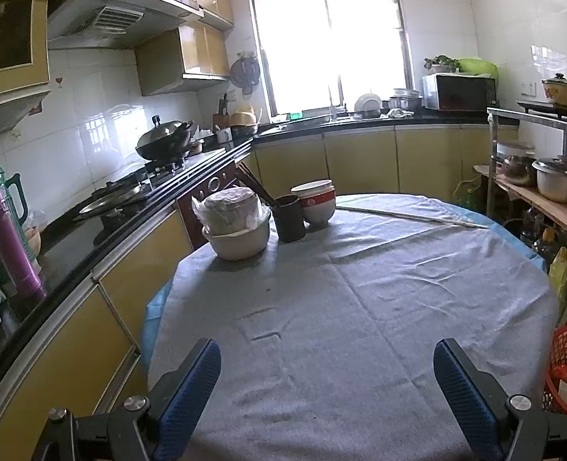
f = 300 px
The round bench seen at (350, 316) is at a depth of 0.475 metres.
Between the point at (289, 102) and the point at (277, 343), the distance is 2.169 metres.
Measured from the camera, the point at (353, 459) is 0.252 metres away.
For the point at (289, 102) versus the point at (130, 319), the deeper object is the point at (289, 102).
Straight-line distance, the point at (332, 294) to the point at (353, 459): 0.319 metres.
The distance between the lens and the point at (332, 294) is 0.541 metres.
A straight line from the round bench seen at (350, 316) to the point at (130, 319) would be 0.545 metres long.
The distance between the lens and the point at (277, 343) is 0.455 metres.
